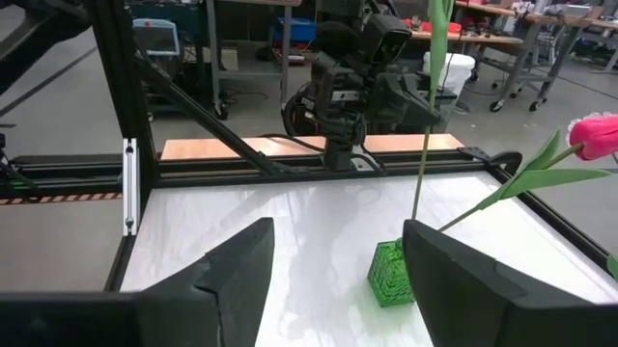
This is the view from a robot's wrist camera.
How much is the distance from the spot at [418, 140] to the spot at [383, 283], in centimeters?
That's roughly 49.9 cm.

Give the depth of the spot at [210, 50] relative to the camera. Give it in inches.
I'd say 94.2 in.

